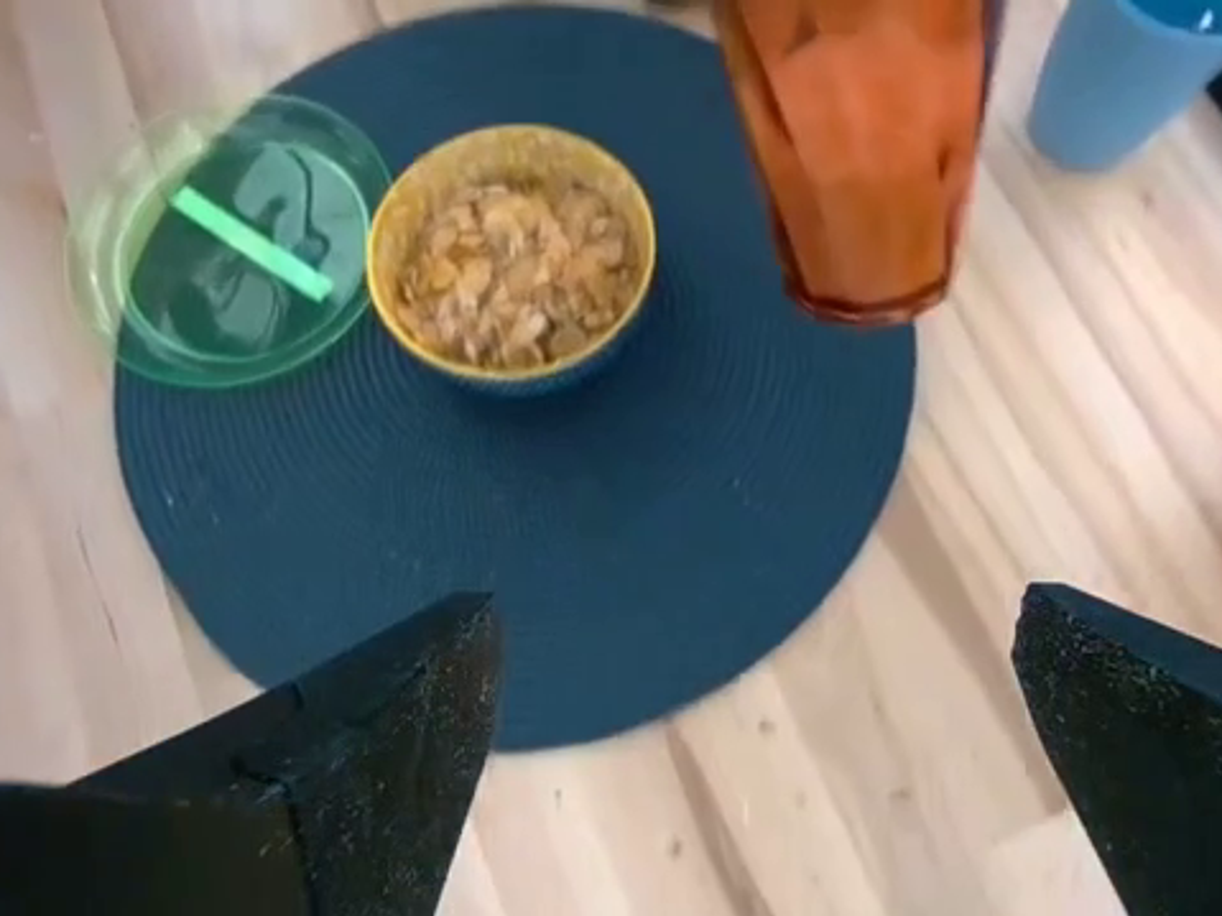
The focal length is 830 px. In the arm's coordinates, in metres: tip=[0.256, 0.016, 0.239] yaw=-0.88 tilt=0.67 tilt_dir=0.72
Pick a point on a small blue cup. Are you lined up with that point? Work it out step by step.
Small blue cup: at (1136, 75)
Spot straight below the gripper: (733, 689)
Gap right in the picture ~ 0.174 m
Gap up in the picture ~ 0.251 m
Picture right, in the arm's axes = (cos(yaw), sin(yaw)) = (cos(-0.88), sin(-0.88)) = (0.637, -0.771)
Picture up, in the arm's axes = (-sin(yaw), cos(yaw)) = (0.771, 0.637)
Move = gap right * picture right + gap up * picture up = 0.174 * (0.637, -0.771) + 0.251 * (0.771, 0.637) = (0.304, 0.026) m
New position = tip + move = (0.256, 0.016) + (0.304, 0.026) = (0.560, 0.042) m
Length of the move = sqrt(0.304**2 + 0.026**2) = 0.305 m
Lined up (within 0.02 m)? 0.305 >= 0.02, so no
